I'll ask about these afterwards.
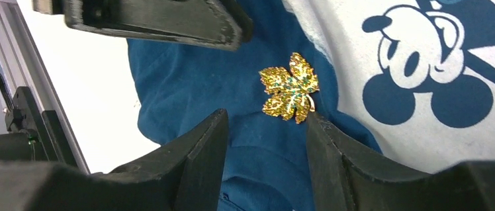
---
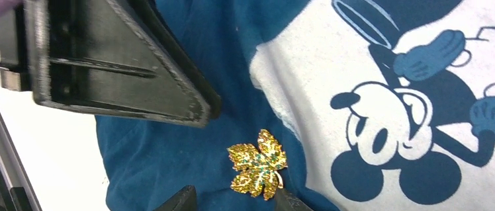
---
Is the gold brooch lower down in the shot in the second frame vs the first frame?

yes

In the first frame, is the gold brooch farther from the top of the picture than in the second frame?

no

